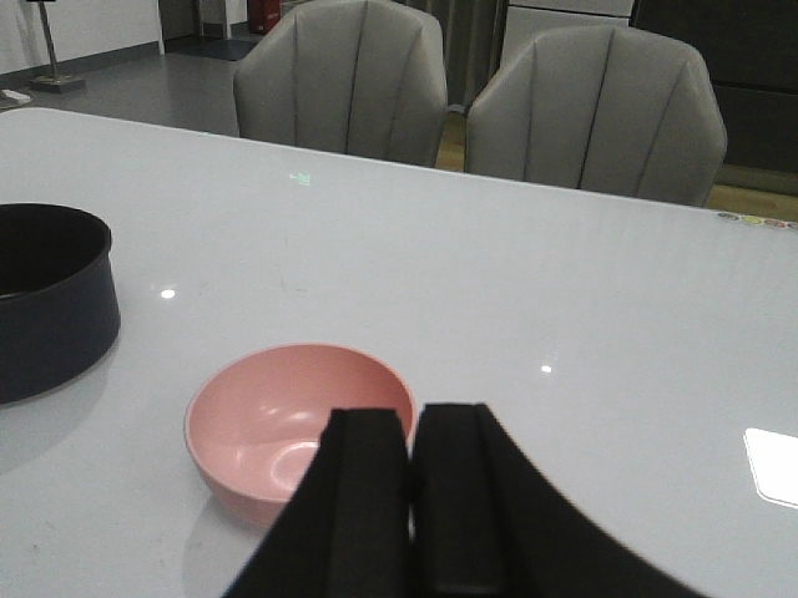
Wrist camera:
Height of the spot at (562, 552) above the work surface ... 24.6 cm.
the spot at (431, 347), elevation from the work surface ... 0.0 cm.
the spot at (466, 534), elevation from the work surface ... 23.9 cm.
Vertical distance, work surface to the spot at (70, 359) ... 2.5 cm.
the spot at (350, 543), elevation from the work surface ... 24.0 cm.
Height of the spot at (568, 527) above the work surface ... 24.5 cm.
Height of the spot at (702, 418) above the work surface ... 0.0 cm.
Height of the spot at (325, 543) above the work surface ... 24.1 cm.
